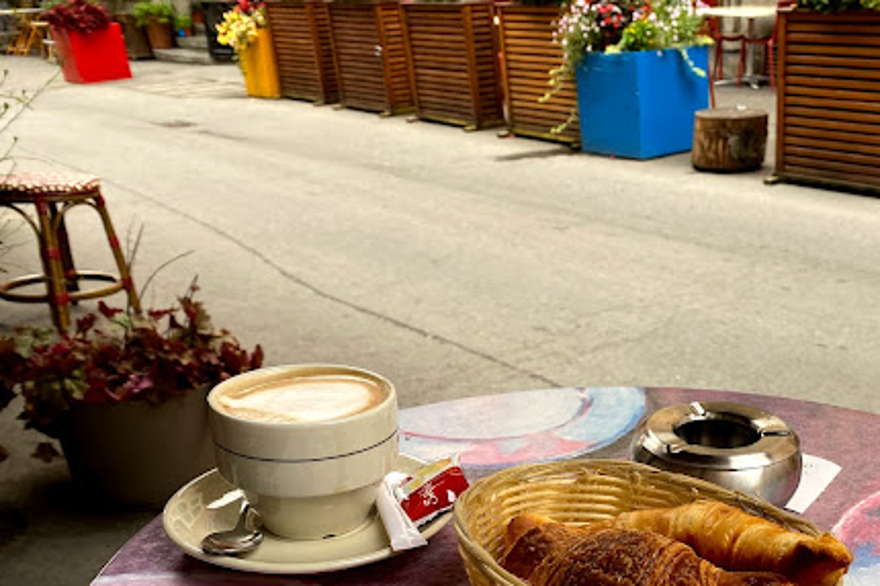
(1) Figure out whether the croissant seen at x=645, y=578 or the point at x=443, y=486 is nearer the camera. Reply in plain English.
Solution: It's the croissant seen at x=645, y=578.
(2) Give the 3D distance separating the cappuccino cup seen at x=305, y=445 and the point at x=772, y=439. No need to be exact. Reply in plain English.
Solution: Approximately 0.23 m.
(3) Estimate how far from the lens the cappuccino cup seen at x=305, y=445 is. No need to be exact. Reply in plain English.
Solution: It's roughly 0.76 m from the lens.
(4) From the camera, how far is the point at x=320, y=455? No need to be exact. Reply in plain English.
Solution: 0.77 m from the camera.
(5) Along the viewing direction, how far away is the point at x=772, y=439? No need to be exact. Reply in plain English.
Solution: It's 0.81 m away.
